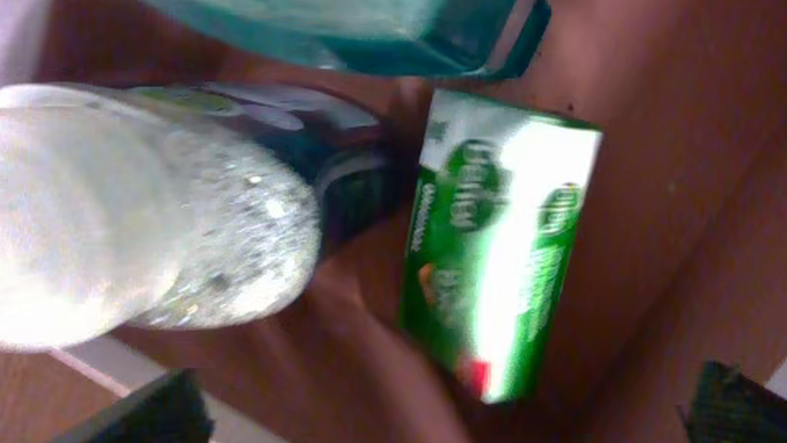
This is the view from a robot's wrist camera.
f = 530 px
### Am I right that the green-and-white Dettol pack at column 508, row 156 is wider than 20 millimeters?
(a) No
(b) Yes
(b) Yes

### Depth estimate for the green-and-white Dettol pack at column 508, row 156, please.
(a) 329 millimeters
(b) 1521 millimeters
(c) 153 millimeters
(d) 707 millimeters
(c) 153 millimeters

